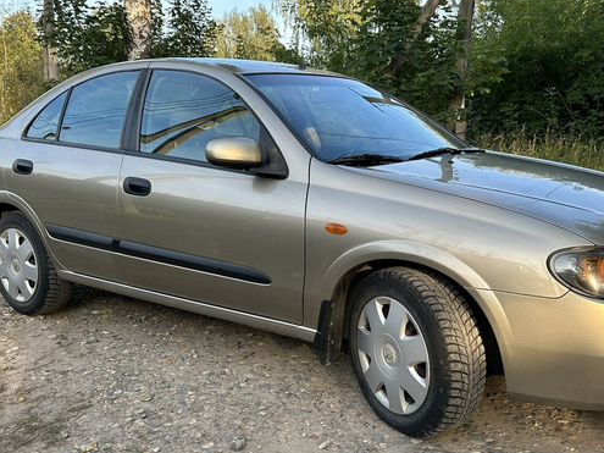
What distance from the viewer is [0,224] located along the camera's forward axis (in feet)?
14.6

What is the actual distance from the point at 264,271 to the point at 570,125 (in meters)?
12.8

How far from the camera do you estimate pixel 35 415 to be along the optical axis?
315 centimetres

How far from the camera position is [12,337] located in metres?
4.15

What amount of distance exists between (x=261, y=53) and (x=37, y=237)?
10188mm

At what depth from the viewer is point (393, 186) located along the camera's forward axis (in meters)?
2.79

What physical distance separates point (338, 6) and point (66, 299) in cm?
926

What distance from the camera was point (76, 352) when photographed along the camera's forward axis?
388 centimetres

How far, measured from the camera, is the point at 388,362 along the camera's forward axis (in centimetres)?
278

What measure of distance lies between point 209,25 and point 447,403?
970 centimetres

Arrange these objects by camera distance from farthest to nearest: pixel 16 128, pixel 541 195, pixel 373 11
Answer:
pixel 373 11, pixel 16 128, pixel 541 195

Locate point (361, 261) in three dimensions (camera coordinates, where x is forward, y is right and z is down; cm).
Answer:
(278, 26, 15)

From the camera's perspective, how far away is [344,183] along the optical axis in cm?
288

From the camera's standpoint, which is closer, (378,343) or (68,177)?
(378,343)

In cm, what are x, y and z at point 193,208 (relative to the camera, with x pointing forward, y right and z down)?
(331, -55, -9)

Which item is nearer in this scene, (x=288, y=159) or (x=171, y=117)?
(x=288, y=159)

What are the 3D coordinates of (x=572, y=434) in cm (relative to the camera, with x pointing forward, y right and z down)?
(277, 120, 92)

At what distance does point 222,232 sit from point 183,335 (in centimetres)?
110

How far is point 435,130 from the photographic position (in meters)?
3.98

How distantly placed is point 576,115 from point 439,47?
6738mm

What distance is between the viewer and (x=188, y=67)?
3692 mm

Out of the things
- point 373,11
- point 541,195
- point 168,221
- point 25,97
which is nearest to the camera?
point 541,195

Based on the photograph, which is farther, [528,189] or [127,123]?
[127,123]
